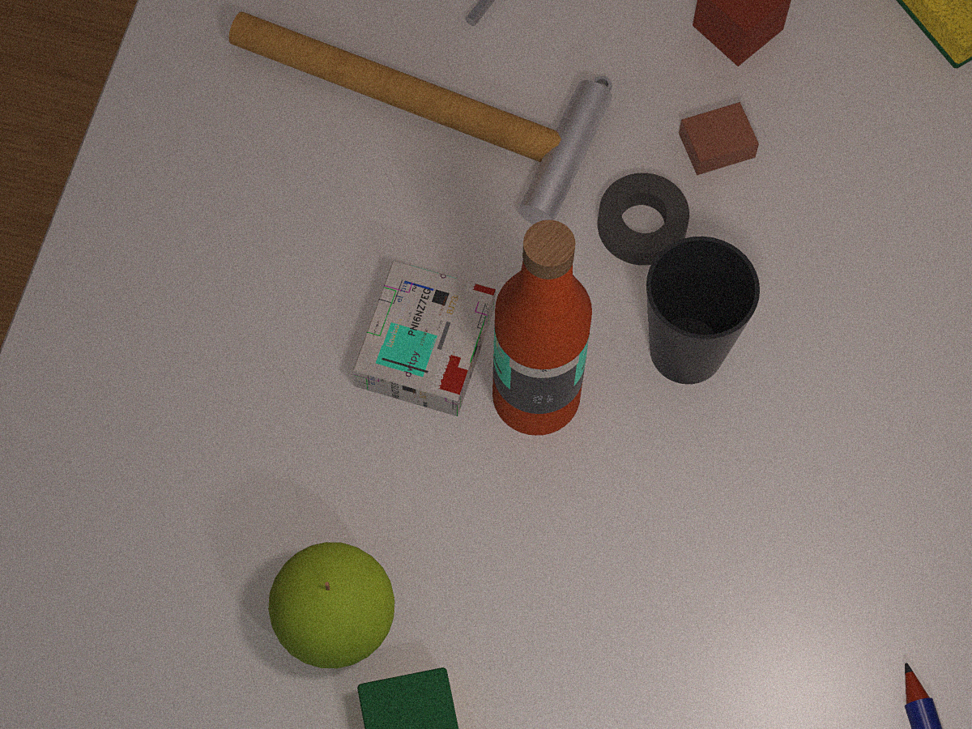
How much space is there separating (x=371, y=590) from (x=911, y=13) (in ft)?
1.983

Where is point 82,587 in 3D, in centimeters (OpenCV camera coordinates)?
(-26.4, 14.6, 129.1)

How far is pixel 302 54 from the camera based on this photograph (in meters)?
1.423

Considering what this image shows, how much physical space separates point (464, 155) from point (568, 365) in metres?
0.246

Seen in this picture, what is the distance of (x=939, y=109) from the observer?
1.437 meters

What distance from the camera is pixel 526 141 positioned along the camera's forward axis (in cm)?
139.7

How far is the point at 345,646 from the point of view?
121.9 centimetres

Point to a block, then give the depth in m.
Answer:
[718,138], 1.402 m

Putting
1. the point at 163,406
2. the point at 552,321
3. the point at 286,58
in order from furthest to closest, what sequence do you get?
the point at 286,58
the point at 163,406
the point at 552,321

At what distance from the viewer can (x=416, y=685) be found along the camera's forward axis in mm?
1238

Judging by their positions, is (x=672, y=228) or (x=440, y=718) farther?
(x=672, y=228)

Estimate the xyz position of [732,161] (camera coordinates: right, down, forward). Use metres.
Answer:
(0.176, -0.145, 1.413)

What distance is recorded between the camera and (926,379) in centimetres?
135.4

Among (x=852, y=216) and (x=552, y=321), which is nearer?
(x=552, y=321)

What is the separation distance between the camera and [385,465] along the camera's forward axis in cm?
132.6

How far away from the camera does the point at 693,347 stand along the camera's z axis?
1.272 m

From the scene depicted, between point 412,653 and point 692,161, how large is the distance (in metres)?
0.408

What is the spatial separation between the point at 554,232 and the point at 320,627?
286 mm
